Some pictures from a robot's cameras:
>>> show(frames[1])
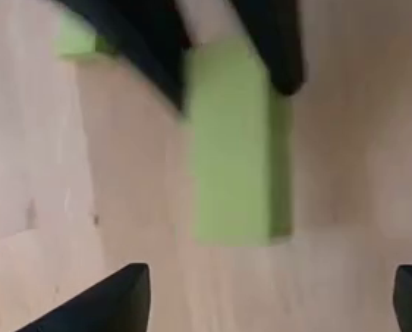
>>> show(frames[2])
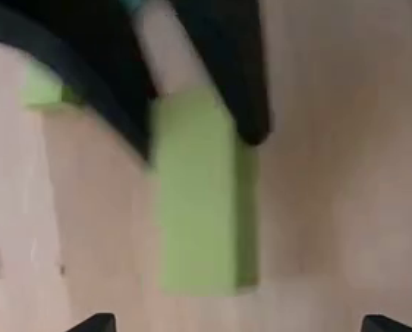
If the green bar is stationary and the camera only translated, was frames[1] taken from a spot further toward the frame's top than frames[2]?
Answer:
No.
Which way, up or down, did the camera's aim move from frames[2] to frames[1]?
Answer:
Down.
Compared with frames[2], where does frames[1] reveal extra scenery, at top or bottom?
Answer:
Bottom.
